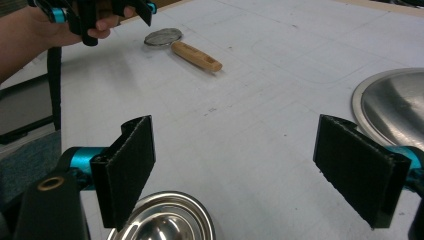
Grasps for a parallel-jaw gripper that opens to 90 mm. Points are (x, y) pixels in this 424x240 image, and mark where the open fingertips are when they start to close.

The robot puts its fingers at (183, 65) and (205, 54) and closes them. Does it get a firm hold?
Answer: Yes

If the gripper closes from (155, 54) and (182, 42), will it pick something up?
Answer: No

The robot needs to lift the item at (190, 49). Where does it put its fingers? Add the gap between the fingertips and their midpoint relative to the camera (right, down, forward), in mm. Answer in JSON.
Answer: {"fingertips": [[177, 69], [210, 52]], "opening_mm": 61, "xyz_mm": [-26, -88, 324]}

